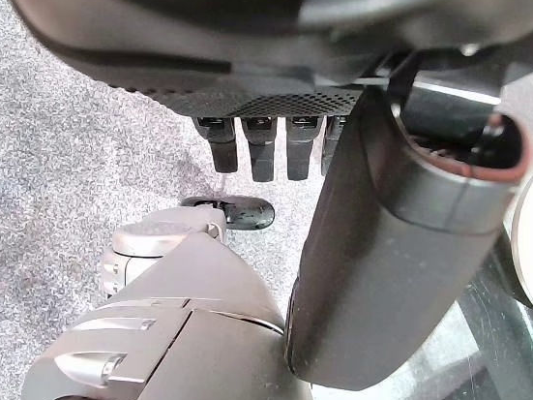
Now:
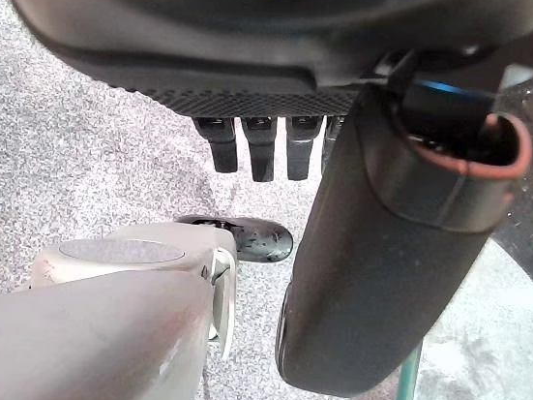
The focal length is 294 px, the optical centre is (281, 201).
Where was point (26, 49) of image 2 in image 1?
[33, 58]
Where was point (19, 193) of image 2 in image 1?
[47, 185]
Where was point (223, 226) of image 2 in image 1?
[219, 204]
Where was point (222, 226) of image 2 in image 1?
[218, 205]
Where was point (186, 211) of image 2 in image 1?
[187, 194]
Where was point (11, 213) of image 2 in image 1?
[42, 202]
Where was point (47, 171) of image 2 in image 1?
[68, 166]
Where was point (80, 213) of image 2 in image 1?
[101, 199]
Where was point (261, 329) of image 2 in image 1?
hidden
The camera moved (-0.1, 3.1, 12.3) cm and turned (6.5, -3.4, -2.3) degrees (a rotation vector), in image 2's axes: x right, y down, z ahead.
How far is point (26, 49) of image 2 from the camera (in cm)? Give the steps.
In image 1: (33, 58)
Lens distortion: small
Corrected for the turn = (33, 58) rotated by (-6.5, 3.4, 2.3) degrees = (77, 94)
Disparity in x = 77 − 26 = 51 px
Pixels from centre = 77 − 281 = -204 px
Depth = (focal length × move right − pixels from centre × move ahead) / disparity = (294 × (-0.1) − (-204) × 12.3) / 51 = (-29.4 − (-2509.2)) / 51 = 2479.8 / 51 = 48.6 cm
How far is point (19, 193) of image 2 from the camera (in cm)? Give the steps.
In image 1: (47, 185)
Lens distortion: small
Corrected for the turn = (47, 185) rotated by (-6.5, 3.4, 2.3) degrees = (75, 210)
Disparity in x = 75 − 19 = 56 px
Pixels from centre = 75 − 281 = -206 px
Depth = (focal length × move right − pixels from centre × move ahead) / disparity = (294 × (-0.1) − (-206) × 12.3) / 56 = (-29.4 − (-2533.8)) / 56 = 2504.4 / 56 = 44.7 cm
